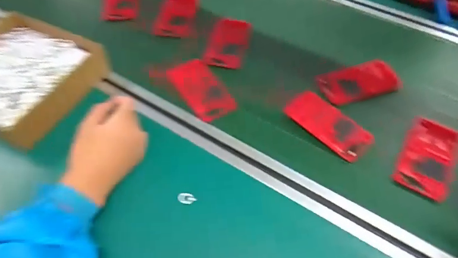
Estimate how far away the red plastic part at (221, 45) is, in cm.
61.2
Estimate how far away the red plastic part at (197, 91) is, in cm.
55.0
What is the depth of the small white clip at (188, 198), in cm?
44.0
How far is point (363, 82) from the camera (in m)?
0.541
